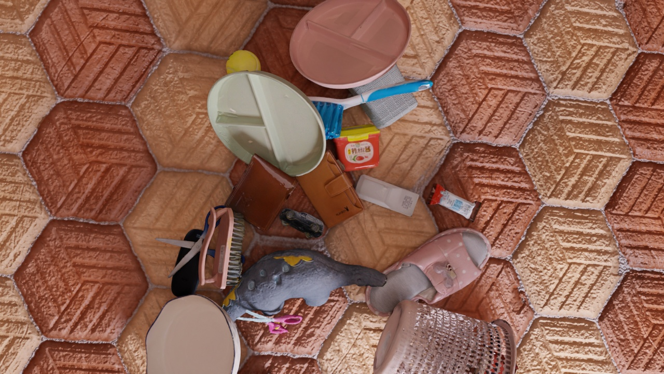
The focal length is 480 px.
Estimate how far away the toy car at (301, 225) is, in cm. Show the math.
Endpoints: (281, 211), (323, 233)
Real size ~ 9.1 cm
Apparent size = sqrt((323 - 281)**2 + (233 - 211)**2) = 47 px
Distance = focal length * real size / apparent size = 480 * 9.1 / 47 = 92.9 cm
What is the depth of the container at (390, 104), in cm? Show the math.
Endpoints: (350, 95), (399, 69)
Real size ~ 10.6 cm
Apparent size = sqrt((399 - 350)**2 + (95 - 69)**2) = 55 px
Distance = focal length * real size / apparent size = 480 * 10.6 / 55 = 92.5 cm
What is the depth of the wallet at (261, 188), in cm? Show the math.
Endpoints: (277, 168), (245, 220)
Real size ~ 11.6 cm
Apparent size = sqrt((277 - 245)**2 + (220 - 168)**2) = 61 px
Distance = focal length * real size / apparent size = 480 * 11.6 / 61 = 91.3 cm
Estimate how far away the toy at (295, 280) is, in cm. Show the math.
Endpoints: (223, 305), (385, 275)
Real size ~ 31.1 cm
Apparent size = sqrt((385 - 223)**2 + (305 - 275)**2) = 165 px
Distance = focal length * real size / apparent size = 480 * 31.1 / 165 = 90.5 cm
